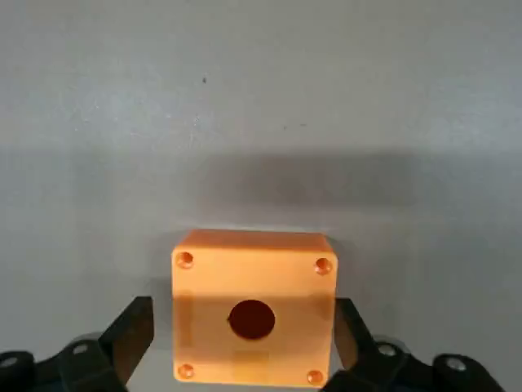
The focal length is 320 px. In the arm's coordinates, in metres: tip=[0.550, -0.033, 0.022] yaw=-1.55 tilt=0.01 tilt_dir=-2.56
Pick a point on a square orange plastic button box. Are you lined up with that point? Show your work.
Square orange plastic button box: pixel (254, 291)
Spot straight below the gripper: (245, 301)
Gap right in the image ~ 0.005 m
Gap up in the image ~ 0.009 m
Image right, in the arm's axes = (cos(yaw), sin(yaw)) = (cos(-1.55), sin(-1.55)) = (0.021, -1.000)
Image up, in the arm's axes = (-sin(yaw), cos(yaw)) = (1.000, 0.021)
Move = gap right * image right + gap up * image up = 0.005 * (0.021, -1.000) + 0.009 * (1.000, 0.021) = (0.009, -0.005) m
New position = tip + move = (0.550, -0.033) + (0.009, -0.005) = (0.559, -0.038) m
Distance to move = sqrt(0.009**2 + (-0.005)**2) = 0.010 m
Lined up (within 0.02 m)? 0.010 < 0.02, so yes
